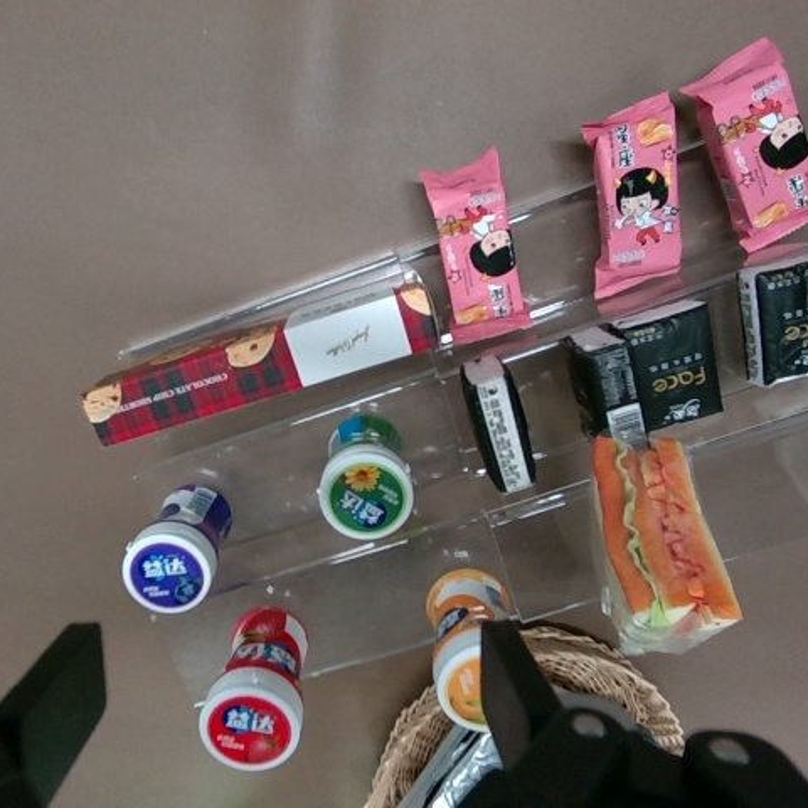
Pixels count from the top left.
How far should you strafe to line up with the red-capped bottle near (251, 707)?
left by 1.5 inches
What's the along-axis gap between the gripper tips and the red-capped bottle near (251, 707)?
roughly 6.7 inches
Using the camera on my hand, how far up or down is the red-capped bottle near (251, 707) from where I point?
down by 5.1 inches
